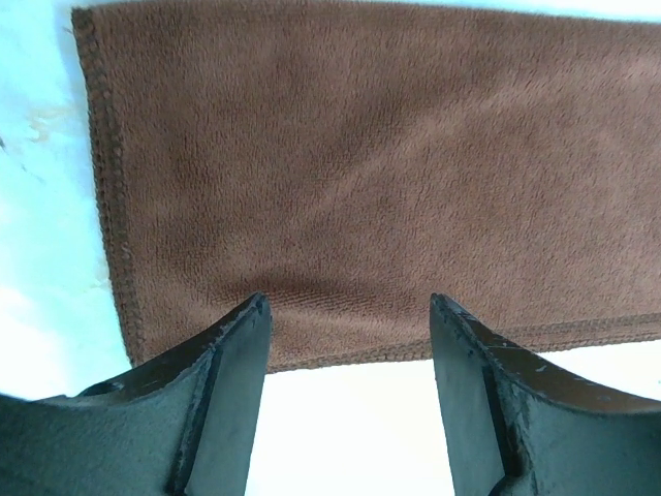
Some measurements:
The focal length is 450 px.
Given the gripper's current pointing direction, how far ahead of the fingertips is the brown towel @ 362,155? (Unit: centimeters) ~6cm.
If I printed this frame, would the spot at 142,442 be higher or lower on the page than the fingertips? Lower.
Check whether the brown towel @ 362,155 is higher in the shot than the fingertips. Yes.
